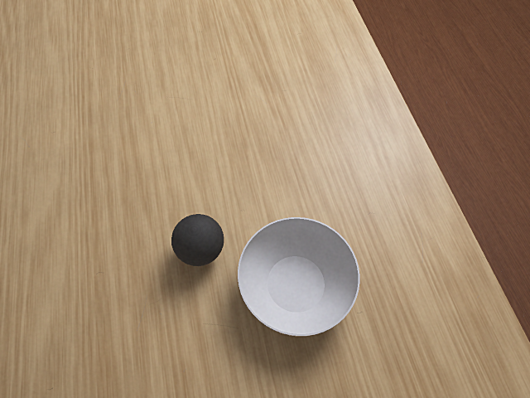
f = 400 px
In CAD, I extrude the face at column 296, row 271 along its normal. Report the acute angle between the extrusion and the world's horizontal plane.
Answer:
about 90 degrees
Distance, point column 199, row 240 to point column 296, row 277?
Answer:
about 0.137 m
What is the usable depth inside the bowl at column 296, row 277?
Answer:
about 0.046 m
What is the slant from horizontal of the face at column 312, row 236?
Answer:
about 52 degrees
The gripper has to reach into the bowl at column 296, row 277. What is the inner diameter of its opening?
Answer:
about 0.142 m
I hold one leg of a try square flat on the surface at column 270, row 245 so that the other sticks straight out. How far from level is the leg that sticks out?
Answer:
about 44 degrees
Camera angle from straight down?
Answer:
about 28 degrees
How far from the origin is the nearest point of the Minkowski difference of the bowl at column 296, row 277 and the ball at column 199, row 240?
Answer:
about 0.030 m
